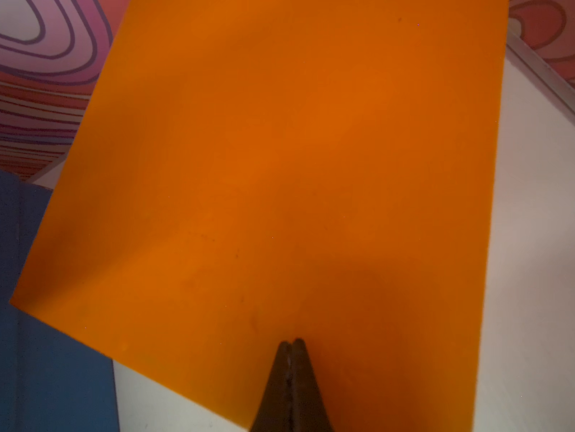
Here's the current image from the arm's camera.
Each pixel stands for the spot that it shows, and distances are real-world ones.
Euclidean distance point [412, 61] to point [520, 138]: 15.7 cm
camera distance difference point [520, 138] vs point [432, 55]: 8.2 cm
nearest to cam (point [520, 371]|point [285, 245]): point [285, 245]
